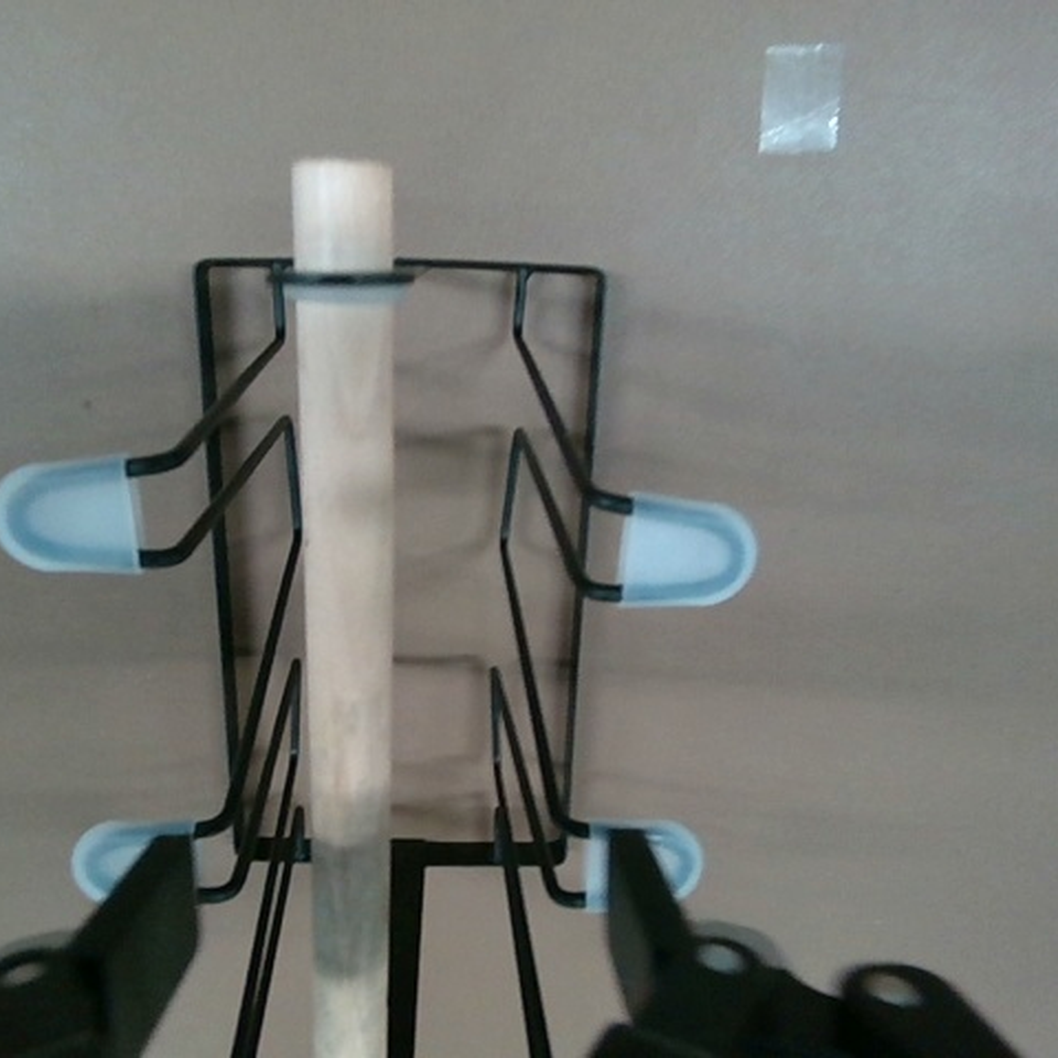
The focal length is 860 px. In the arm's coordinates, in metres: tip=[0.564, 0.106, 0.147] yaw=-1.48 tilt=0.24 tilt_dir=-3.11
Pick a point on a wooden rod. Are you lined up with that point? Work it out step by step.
Wooden rod: at (340, 197)
Spot straight below the gripper: (402, 861)
Offset right in the image ≈ -0.001 m
Offset up in the image ≈ 0.118 m
Image right, in the arm's axes = (cos(yaw), sin(yaw)) = (cos(-1.48), sin(-1.48)) = (0.091, -0.996)
Image up, in the arm's axes = (-sin(yaw), cos(yaw)) = (0.996, 0.091)
Move = offset right × image right + offset up × image up = -0.001 × (0.091, -0.996) + 0.118 × (0.996, 0.091) = (0.117, 0.012) m
Goal = tip + move = (0.564, 0.106) + (0.117, 0.012) = (0.681, 0.118) m
Distance to move = √(0.117² + 0.012²) = 0.118 m
Lined up (within 0.02 m)? 0.118 ≥ 0.02, so no
